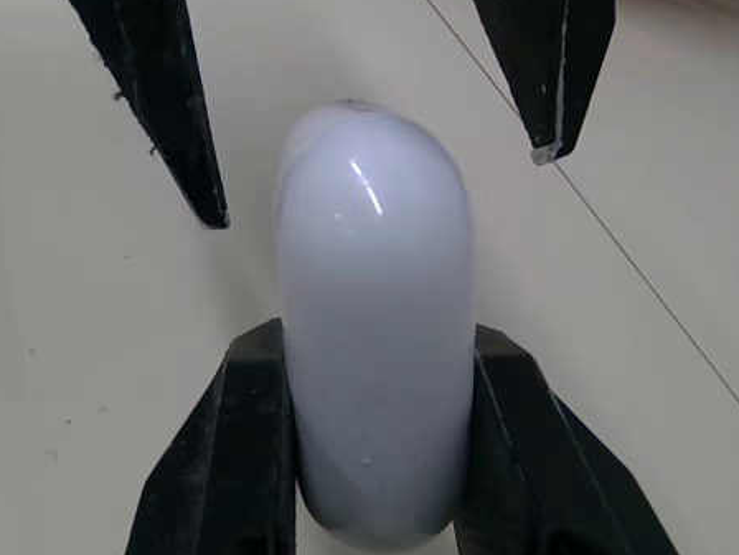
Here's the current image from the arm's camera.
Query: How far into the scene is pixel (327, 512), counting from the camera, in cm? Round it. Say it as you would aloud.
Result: Seven centimetres
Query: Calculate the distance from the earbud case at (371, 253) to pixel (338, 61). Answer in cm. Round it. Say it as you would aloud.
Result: Twenty-five centimetres
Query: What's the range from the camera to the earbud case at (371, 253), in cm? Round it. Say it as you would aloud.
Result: Six centimetres
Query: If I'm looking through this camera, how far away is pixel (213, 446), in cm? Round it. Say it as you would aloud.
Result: Six centimetres
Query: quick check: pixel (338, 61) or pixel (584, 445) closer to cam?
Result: Pixel (584, 445)
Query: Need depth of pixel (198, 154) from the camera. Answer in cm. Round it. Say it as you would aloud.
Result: Seven centimetres
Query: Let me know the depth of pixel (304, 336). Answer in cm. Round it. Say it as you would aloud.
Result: Seven centimetres
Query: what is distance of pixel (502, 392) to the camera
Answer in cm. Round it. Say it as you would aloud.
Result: Seven centimetres
